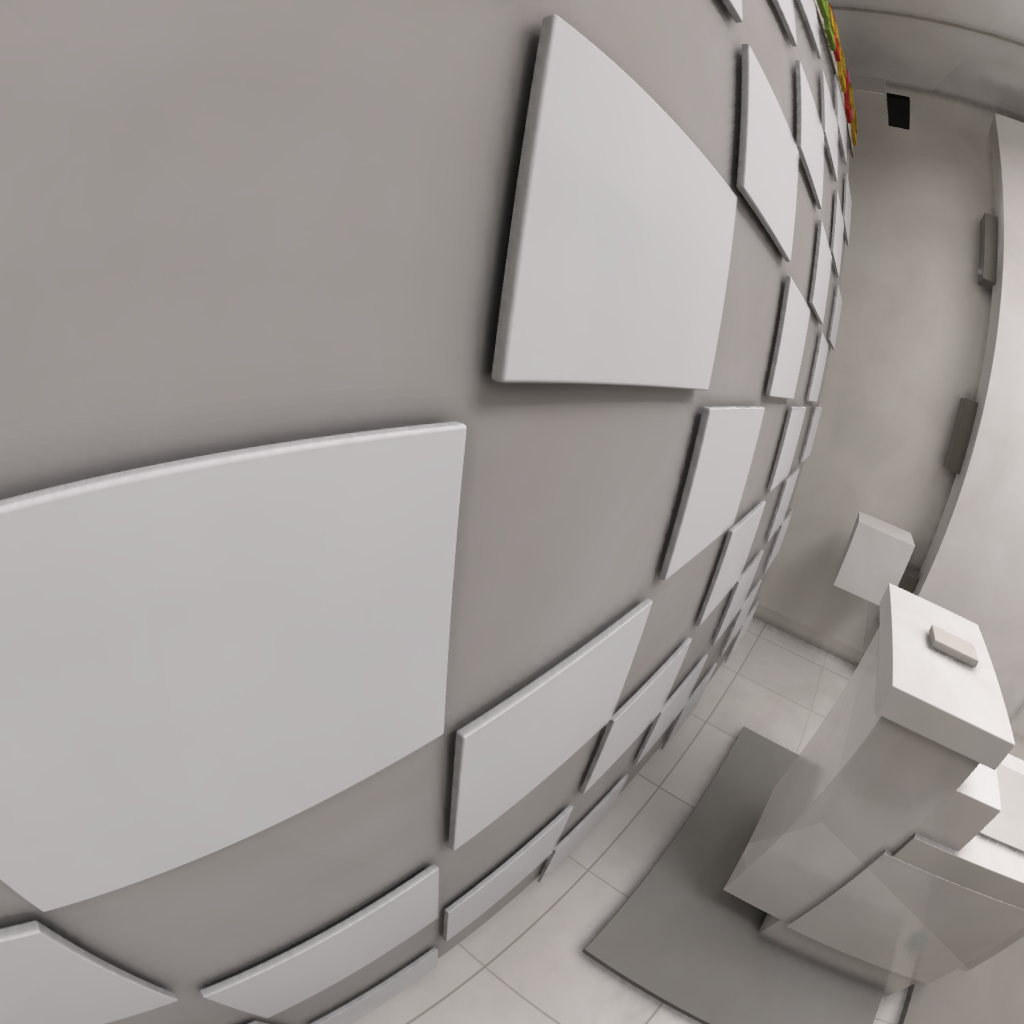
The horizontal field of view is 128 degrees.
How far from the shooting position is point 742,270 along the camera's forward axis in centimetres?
38.0

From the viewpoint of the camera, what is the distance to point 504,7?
0.109 meters

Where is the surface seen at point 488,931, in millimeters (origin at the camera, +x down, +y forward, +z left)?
(867, 667, 49)

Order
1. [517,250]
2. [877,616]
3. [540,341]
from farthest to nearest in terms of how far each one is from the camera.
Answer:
[877,616]
[540,341]
[517,250]

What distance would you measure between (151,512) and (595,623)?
346 mm

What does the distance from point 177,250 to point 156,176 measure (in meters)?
0.024

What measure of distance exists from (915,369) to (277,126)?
6.672ft

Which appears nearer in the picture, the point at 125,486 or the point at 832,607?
the point at 125,486

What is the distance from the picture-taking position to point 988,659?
45.5 centimetres

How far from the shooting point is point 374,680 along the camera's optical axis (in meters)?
0.186

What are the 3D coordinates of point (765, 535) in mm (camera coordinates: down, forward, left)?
(64, 1115, -688)

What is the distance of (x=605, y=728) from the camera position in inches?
22.26

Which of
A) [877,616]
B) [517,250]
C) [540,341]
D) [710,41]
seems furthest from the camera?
[877,616]

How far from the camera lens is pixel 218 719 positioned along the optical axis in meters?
0.130

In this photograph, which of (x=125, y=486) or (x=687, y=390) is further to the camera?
(x=687, y=390)

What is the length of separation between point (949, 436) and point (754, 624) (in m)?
1.208

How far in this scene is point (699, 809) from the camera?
37.91 inches

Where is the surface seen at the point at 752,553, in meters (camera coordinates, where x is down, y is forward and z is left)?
(0.102, 1.019, -0.591)

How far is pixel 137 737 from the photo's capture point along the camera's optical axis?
0.106 meters

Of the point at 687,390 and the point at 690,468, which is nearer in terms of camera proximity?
the point at 687,390

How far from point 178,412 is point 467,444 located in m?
0.120

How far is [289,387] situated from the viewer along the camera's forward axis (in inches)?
5.12

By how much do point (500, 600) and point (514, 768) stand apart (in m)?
0.185
